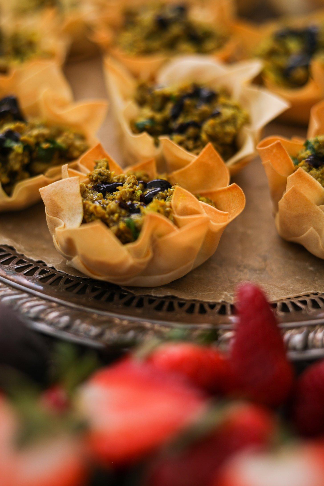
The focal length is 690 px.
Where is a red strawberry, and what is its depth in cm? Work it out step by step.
Location: (135, 410)
Opposite edges: (90, 425), (197, 390)
Size in pixels = sqrt((197 - 90)^2 + (425 - 390)^2) = 113 px
Actual size ≈ 2.8 cm
Depth = focal length * actual size / size in pixels = 690 * 2.8 / 113 = 17.1 cm
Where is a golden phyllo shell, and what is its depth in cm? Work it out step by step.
Location: (156, 231)
Opposite edges: (53, 236), (242, 208)
Size in pixels = sqrt((242 - 53)^2 + (236 - 208)^2) = 191 px
Actual size ≈ 6.7 cm
Depth = focal length * actual size / size in pixels = 690 * 6.7 / 191 = 24.2 cm
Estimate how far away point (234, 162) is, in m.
0.287
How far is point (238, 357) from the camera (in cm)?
19.3
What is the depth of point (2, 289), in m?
0.236
